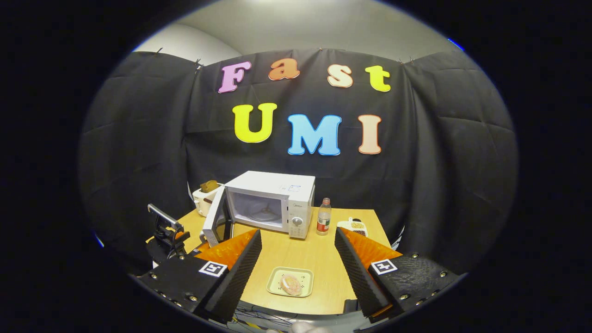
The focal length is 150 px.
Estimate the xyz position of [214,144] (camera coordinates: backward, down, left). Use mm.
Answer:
(-1001, -217, 639)

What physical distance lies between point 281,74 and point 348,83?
0.483 metres

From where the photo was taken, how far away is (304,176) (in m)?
0.793

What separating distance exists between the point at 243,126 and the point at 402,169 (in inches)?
47.26

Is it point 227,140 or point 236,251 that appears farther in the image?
point 227,140

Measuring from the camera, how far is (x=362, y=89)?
0.829m

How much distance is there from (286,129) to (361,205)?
0.809m

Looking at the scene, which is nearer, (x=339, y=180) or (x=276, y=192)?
(x=276, y=192)

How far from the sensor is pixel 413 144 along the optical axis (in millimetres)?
790

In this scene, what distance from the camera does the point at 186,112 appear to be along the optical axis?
2.872 feet

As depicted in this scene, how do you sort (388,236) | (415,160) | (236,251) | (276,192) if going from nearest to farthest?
1. (236,251)
2. (276,192)
3. (415,160)
4. (388,236)

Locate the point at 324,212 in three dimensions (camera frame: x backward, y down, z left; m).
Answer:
(-0.610, 0.210, -0.116)

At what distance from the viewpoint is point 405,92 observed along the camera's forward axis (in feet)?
2.470

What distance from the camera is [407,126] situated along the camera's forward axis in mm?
811

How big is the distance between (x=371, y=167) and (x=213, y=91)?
4.513 ft

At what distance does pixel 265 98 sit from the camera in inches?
35.84

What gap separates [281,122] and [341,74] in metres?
0.601

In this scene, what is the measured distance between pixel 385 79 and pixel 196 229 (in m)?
1.673

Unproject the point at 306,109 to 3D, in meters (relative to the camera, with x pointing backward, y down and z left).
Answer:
(-0.907, -0.455, -0.058)

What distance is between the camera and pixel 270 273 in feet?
1.317

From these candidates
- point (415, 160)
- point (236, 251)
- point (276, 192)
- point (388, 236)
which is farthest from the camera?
point (388, 236)

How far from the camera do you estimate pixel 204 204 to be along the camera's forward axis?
0.661 meters

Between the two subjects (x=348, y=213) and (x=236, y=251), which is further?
(x=348, y=213)
